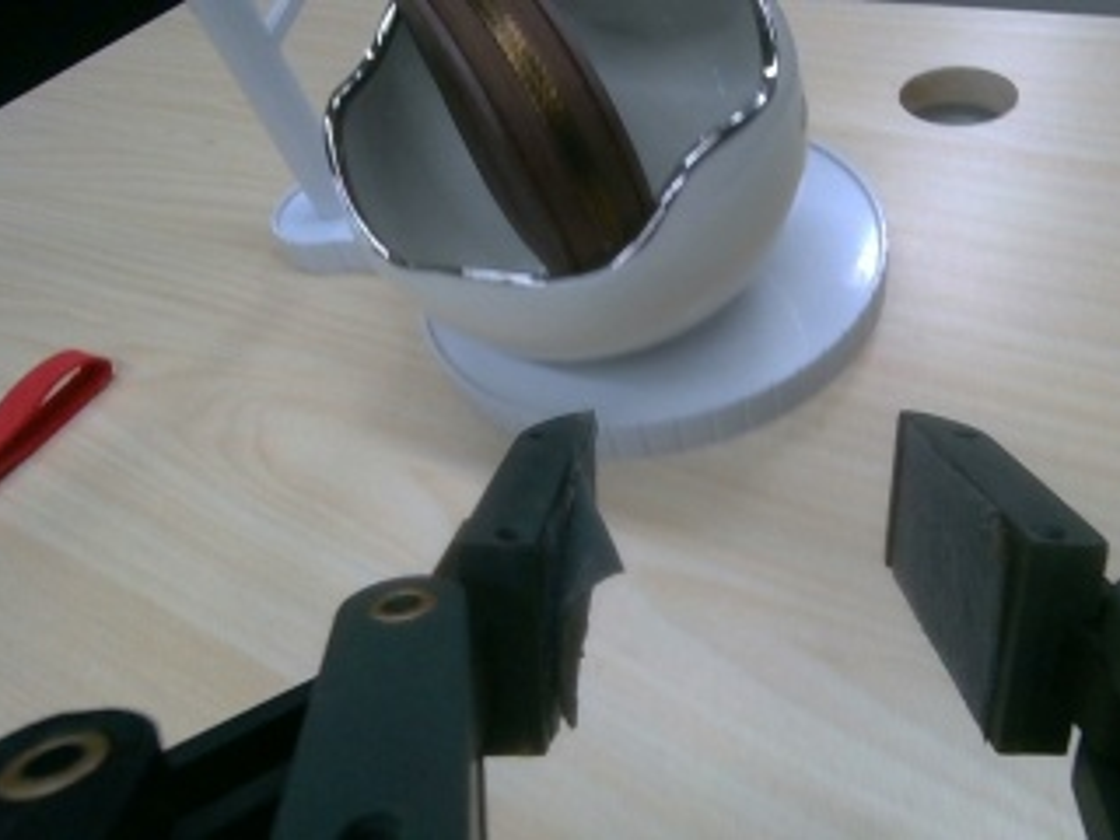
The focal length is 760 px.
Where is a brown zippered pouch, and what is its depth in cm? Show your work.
Position in the image: (530, 99)
Endpoints: (469, 148), (600, 83)
Size in the image = sqrt((600 - 469)^2 + (148 - 83)^2) = 146 px
Actual size ≈ 3.4 cm
Depth = focal length * actual size / size in the image = 760 * 3.4 / 146 = 17.7 cm
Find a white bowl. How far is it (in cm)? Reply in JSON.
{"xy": [694, 57], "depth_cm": 21.8}
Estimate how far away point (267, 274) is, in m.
0.317
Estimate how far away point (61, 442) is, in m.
0.275
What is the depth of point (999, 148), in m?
0.298
